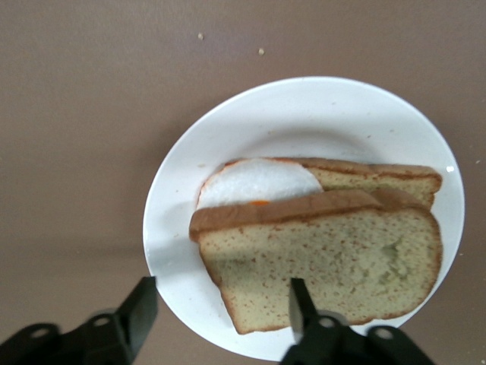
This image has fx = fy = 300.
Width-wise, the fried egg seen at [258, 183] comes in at 1.2 inches.
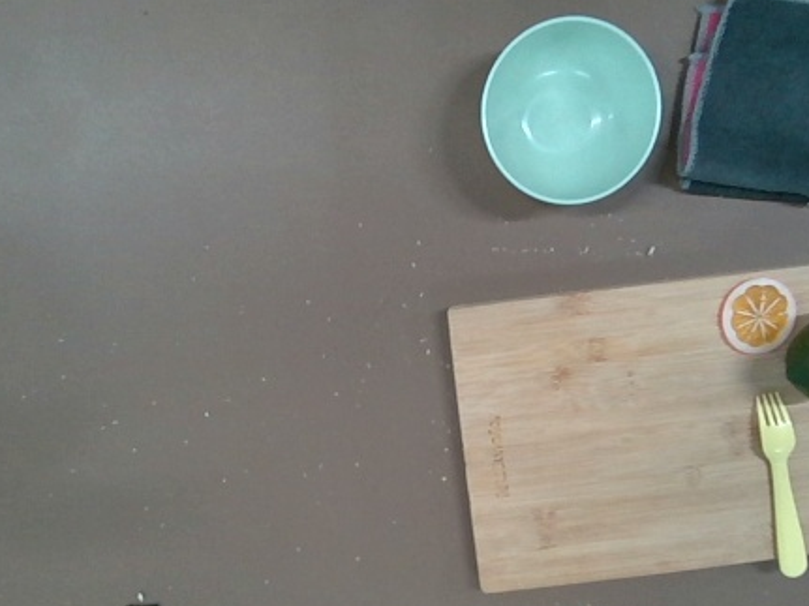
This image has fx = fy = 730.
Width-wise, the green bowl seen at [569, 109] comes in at 4.8 inches.
